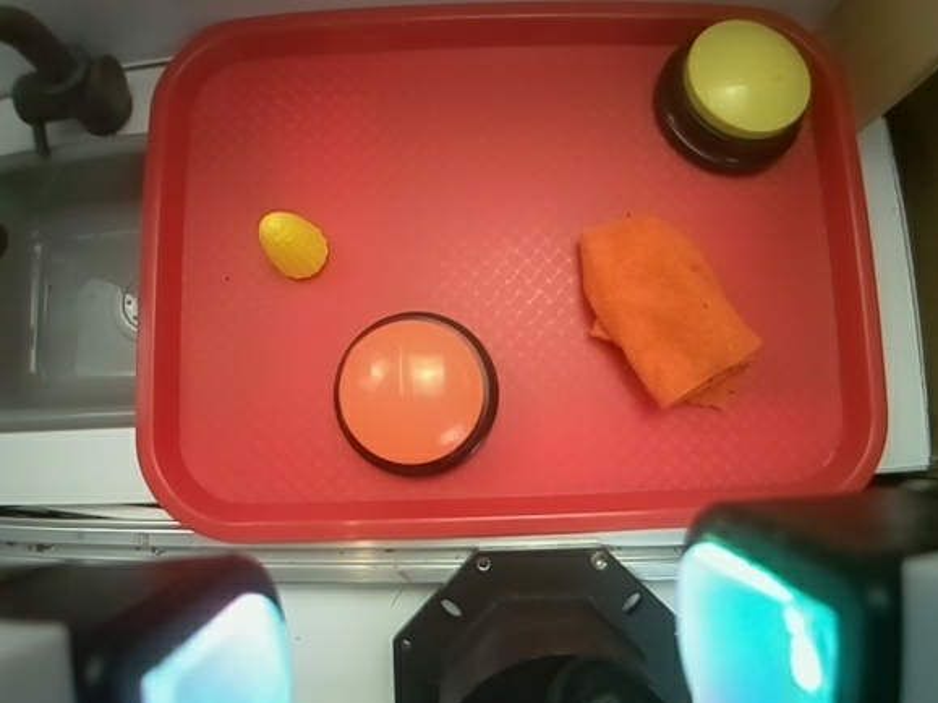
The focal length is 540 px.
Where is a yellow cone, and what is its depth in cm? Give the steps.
Location: (294, 243)
Edges: (265, 215), (319, 269)
Apparent span = sqrt((319 - 265)**2 + (269 - 215)**2) = 76 px
Physical span ~ 4.0 cm
Depth = focal length * physical span / apparent span = 540 * 4.0 / 76 = 28.4 cm
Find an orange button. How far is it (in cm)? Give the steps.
Location: (415, 387)
Edges: (336, 393), (496, 393)
Apparent span = 496 - 336 = 160 px
Physical span ~ 8.1 cm
Depth = focal length * physical span / apparent span = 540 * 8.1 / 160 = 27.3 cm
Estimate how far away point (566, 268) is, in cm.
30.7
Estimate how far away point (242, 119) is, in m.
0.309
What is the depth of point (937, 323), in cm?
31.2
